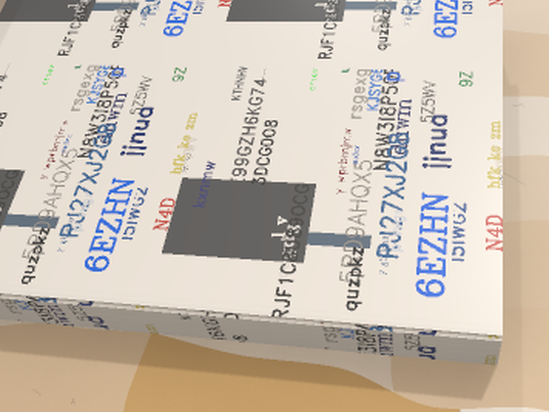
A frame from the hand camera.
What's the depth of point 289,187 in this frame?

around 22.2 cm

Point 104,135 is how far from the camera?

around 24.5 cm

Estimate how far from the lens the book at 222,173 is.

around 22.9 cm

